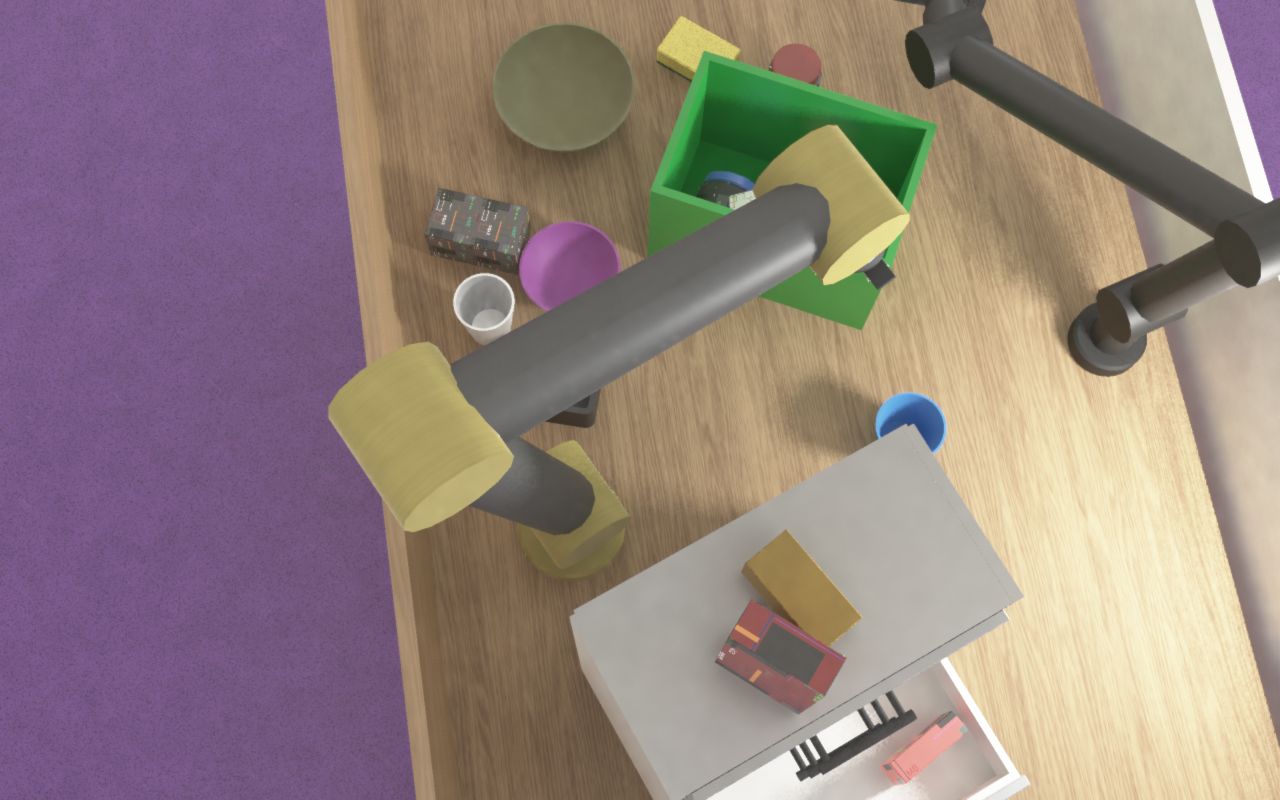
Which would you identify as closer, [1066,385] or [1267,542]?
[1267,542]

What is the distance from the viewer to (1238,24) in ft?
10.17

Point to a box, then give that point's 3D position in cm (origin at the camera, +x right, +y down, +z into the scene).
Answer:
(923,748), at (31.2, 38.4, 162.6)

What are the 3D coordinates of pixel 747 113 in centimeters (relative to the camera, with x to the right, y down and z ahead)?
(13.9, -37.0, 190.8)

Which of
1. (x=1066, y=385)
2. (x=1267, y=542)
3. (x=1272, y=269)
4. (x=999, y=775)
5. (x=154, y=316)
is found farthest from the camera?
(x=154, y=316)

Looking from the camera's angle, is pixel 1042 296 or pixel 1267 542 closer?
pixel 1267 542

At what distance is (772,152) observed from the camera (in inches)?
78.14

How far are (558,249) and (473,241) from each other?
0.12 metres

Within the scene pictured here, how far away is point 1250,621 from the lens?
1.89 m

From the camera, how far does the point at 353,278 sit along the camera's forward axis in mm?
2915

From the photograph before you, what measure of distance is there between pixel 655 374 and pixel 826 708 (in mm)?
673

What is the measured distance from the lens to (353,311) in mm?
2895

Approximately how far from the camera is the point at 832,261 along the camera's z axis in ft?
4.47

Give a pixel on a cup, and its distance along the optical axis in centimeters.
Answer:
[485,307], 194.2 centimeters

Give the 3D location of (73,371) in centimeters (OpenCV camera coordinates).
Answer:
(-109.5, -5.5, 285.3)

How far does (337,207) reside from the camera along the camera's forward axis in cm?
295.7

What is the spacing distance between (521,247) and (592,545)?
0.44 meters

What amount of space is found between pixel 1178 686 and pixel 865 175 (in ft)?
2.80

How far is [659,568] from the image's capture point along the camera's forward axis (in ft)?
4.56
